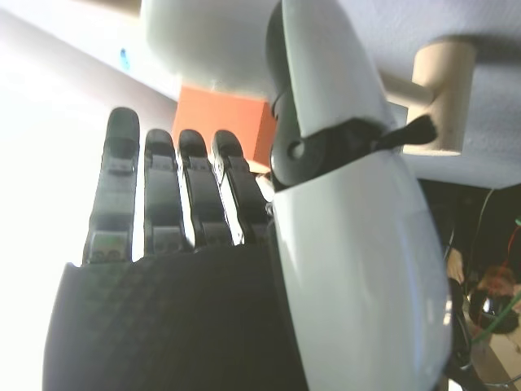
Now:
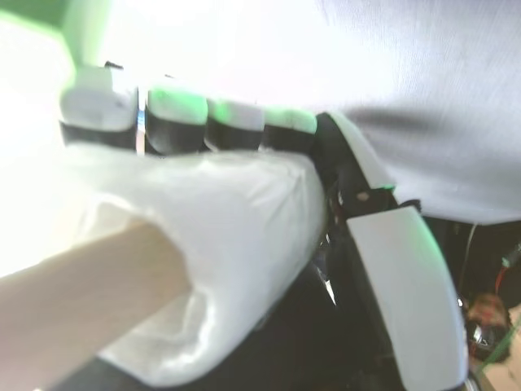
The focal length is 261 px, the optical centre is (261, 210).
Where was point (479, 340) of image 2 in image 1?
[487, 311]
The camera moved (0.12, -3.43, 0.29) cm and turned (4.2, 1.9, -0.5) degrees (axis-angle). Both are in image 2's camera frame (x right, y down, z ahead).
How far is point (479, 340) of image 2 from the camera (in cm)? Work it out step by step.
Same point in image 1: (487, 311)
Lens distortion: too large to triangulate
Depth: about 81.8 cm
